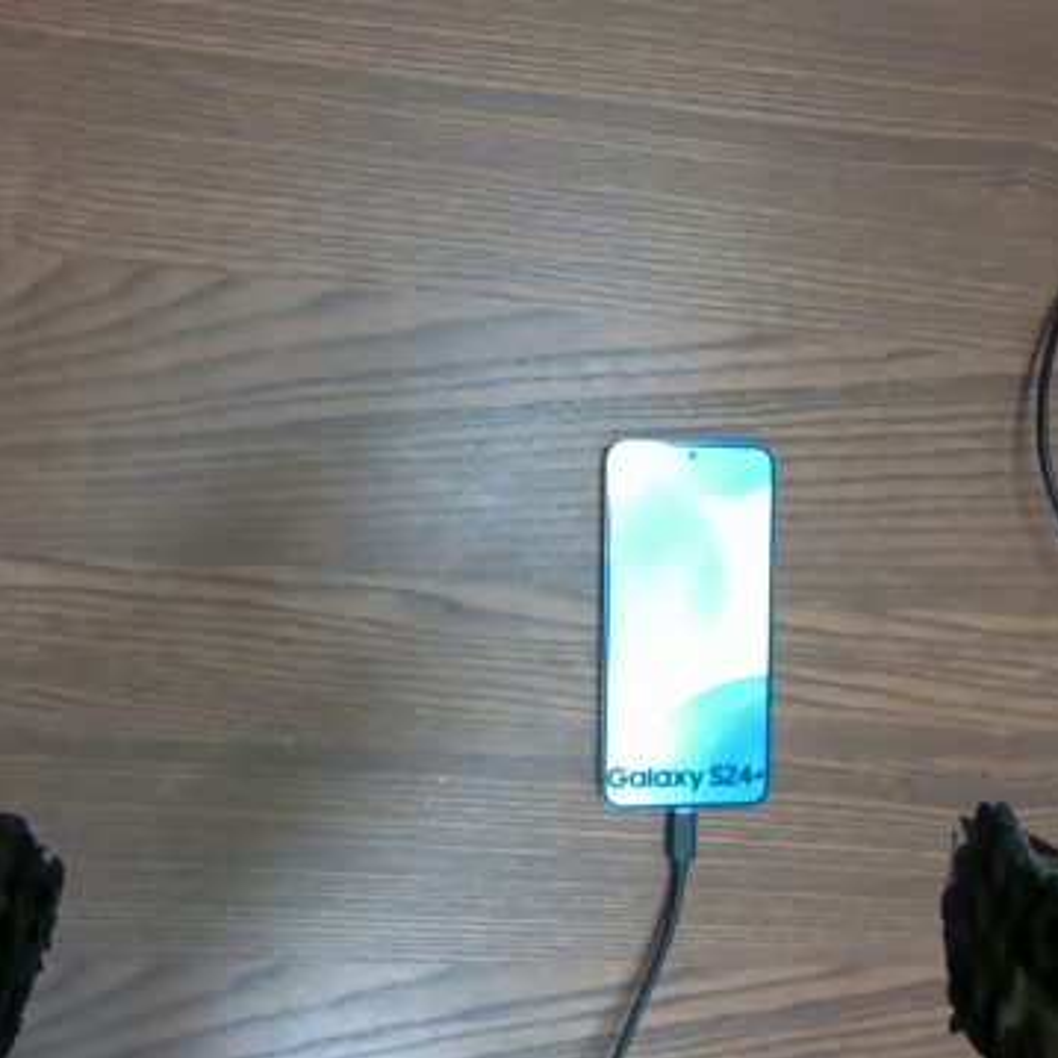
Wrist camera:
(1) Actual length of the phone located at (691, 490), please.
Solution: 6.2 in.
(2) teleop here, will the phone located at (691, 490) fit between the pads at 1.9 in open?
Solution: No.
